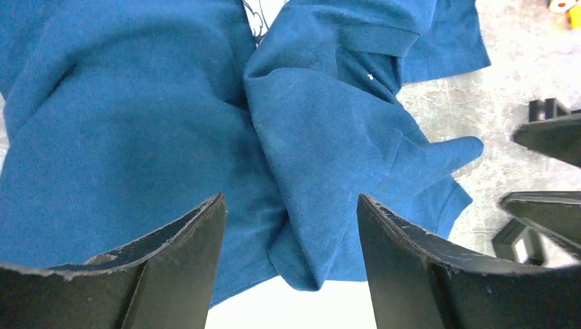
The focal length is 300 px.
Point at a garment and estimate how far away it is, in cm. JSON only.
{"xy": [162, 116], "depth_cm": 16.0}
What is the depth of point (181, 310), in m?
0.088
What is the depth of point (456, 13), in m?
0.322
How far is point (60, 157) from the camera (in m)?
0.141
